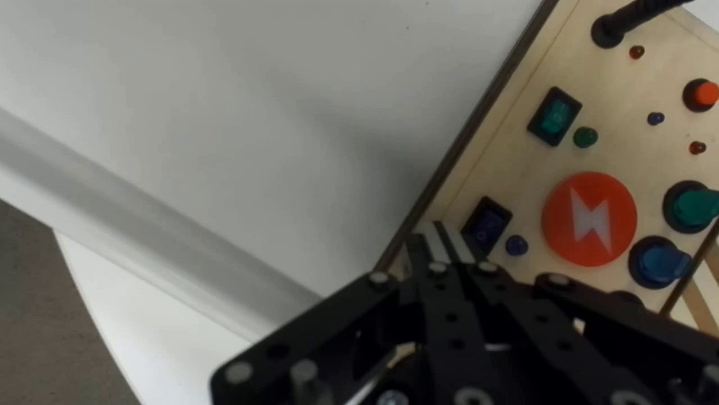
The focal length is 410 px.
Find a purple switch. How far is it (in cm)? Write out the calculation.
Location: (486, 226)
Opposite edges: (470, 217), (500, 235)
Apparent size = √((500 - 470)² + (235 - 217)²) = 35 px
True size ≈ 1.5 cm
Depth = focal length × true size / apparent size = 410 × 1.5 / 35 = 17.6 cm
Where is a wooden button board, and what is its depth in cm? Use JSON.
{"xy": [640, 160], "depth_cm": 17.3}
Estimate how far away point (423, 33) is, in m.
0.196
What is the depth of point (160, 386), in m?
0.201
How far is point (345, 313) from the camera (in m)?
0.104
